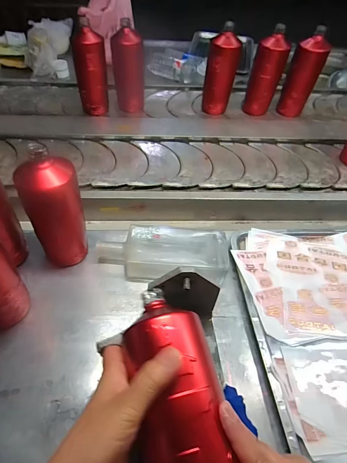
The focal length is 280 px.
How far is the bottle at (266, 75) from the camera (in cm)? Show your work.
Edges: (282, 23), (252, 116)
Real size: about 27.4 cm
Apparent size = sqrt((282 - 252)^2 + (116 - 23)^2) = 98 px
Depth = focal length * real size / apparent size = 280 * 27.4 / 98 = 78.3 cm
